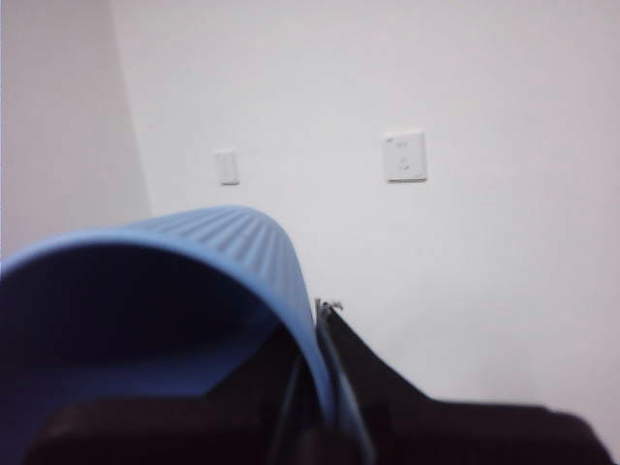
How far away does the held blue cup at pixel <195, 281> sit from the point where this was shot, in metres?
0.192 m
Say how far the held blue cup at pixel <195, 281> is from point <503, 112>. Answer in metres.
0.701 m
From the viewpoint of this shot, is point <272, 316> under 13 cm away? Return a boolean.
False
